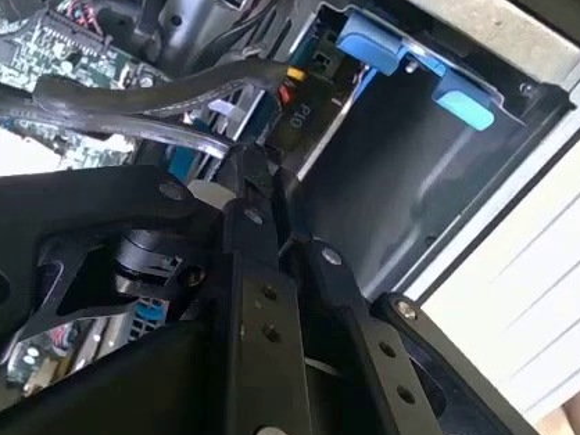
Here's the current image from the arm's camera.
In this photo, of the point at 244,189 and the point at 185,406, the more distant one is the point at 244,189.
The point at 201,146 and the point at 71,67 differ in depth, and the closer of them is the point at 201,146.
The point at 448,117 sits 205 millimeters from the camera.
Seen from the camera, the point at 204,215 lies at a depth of 115 millimeters.
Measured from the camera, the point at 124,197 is 98 millimeters away.
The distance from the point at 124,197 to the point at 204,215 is 21 millimeters.
